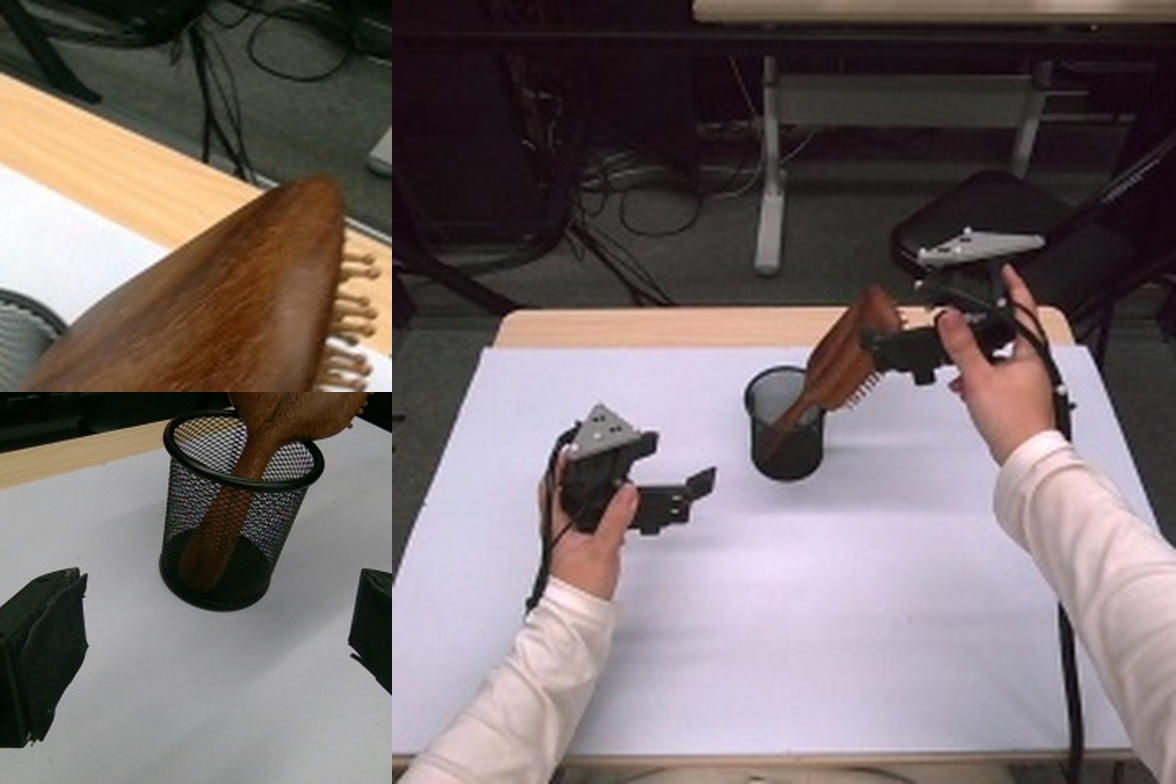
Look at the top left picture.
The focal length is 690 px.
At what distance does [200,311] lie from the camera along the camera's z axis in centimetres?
15.1

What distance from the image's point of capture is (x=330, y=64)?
174.3cm

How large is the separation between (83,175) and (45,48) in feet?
3.631

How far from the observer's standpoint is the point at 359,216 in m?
1.371

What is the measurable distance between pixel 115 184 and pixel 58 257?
90 mm

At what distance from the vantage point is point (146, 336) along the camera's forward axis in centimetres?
16.4

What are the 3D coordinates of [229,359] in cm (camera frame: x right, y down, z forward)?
(0.6, 3.2, 13.3)

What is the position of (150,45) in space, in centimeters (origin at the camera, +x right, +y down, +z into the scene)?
(-11.6, -37.0, 174.4)

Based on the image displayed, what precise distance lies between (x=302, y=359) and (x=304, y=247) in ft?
0.086

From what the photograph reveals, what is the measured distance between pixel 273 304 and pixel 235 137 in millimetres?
1392

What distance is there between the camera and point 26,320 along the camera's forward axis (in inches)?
10.28

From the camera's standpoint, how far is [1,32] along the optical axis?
5.736 feet

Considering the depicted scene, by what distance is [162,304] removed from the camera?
0.170 metres

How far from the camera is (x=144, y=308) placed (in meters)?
0.177

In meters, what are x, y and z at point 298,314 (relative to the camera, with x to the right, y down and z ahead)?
(0.020, 0.023, 0.134)

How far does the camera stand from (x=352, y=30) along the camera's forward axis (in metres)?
1.765

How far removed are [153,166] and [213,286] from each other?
1.134 ft
